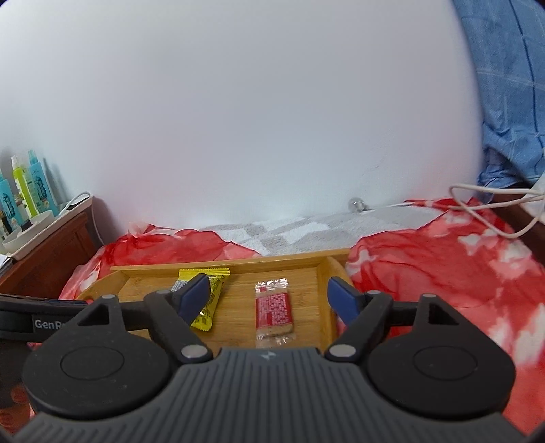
Estimate how far from the lens the grey checked blanket at (300, 232) is.
A: 25 centimetres
B: 43 centimetres
B
Is it the red snack bar at (274, 308) or the spot at (465, 92) that's farther from the camera?
A: the red snack bar at (274, 308)
B: the spot at (465, 92)
B
How far does the spot at (298, 245) lie from the point of view of this shot?
A: 39 centimetres
B: 19 centimetres
A
Any idea how far the grey checked blanket at (300, 232) is from the red snack bar at (274, 308)?
A: 20 centimetres
B: 9 centimetres
A
Find the distance between the spot at (196, 185) and the spot at (139, 222).
A: 63 centimetres
B: 20 centimetres
C: 111 centimetres
D: 35 centimetres
B
What's the length of the vector from the spot at (187, 231) to the spot at (341, 403)?
A: 50 centimetres
B: 32 centimetres
A
